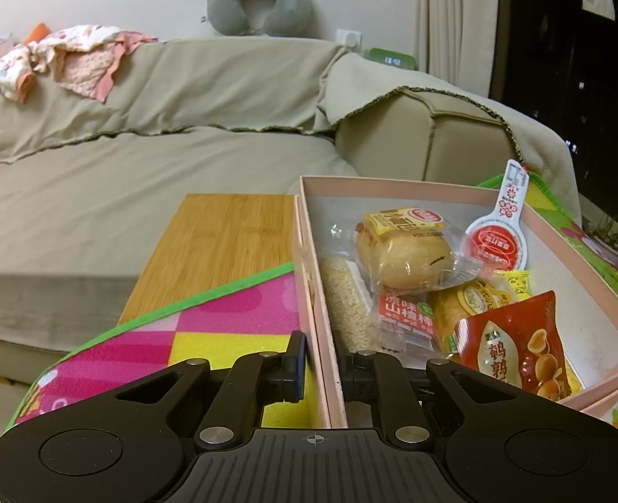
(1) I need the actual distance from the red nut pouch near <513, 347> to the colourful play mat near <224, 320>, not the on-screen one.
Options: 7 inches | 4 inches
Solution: 7 inches
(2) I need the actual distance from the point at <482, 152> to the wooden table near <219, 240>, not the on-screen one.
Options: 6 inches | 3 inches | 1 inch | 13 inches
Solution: 13 inches
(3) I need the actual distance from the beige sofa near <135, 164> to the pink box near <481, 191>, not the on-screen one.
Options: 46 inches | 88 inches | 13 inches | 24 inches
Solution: 24 inches
